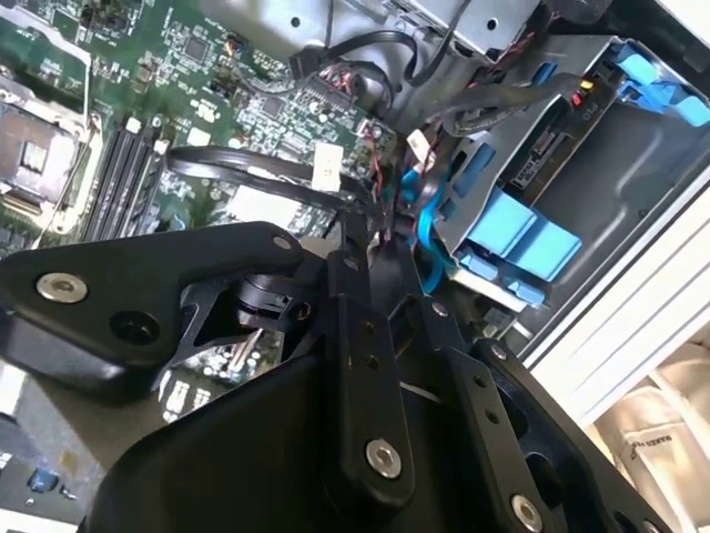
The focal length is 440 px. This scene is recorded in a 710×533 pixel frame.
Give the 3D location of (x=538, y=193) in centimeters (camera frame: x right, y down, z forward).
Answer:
(8.7, -3.4, 20.5)

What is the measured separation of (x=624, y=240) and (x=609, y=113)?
9.4cm

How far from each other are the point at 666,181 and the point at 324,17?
224 mm

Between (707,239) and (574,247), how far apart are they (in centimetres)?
28.3

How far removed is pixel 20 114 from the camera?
290mm

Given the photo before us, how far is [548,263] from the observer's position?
0.711 feet

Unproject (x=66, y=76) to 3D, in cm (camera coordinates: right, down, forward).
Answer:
(-18.8, -12.4, 28.4)

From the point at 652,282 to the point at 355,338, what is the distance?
437 mm

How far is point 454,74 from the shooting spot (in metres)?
0.31

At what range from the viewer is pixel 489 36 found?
8.60 inches

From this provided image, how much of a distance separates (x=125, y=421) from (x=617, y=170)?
258mm

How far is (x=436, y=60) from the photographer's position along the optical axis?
0.22 meters

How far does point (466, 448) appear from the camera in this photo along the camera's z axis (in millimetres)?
75

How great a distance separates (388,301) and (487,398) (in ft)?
0.17

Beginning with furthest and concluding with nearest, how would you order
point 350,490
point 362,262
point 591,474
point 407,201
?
point 407,201 → point 362,262 → point 591,474 → point 350,490

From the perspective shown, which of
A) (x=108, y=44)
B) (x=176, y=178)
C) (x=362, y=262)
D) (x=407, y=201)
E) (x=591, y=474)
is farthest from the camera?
(x=176, y=178)

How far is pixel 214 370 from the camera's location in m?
0.40

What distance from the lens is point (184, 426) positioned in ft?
0.20

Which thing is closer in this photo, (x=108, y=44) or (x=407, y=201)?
(x=407, y=201)

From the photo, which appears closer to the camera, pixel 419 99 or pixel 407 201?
pixel 407 201

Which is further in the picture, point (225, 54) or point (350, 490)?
point (225, 54)

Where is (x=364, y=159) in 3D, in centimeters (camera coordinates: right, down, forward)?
(0.8, -7.8, 32.2)

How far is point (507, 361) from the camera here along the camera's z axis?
0.368 feet
